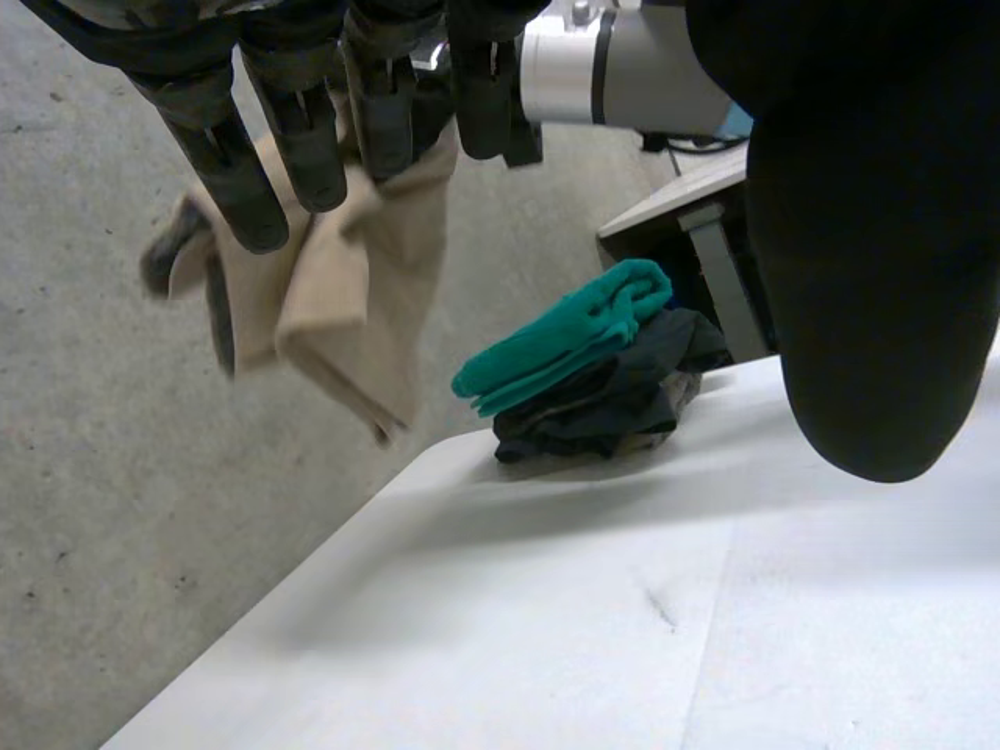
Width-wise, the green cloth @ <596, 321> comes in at 6.2 cm.
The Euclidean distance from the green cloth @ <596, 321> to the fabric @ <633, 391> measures 7.6 cm.
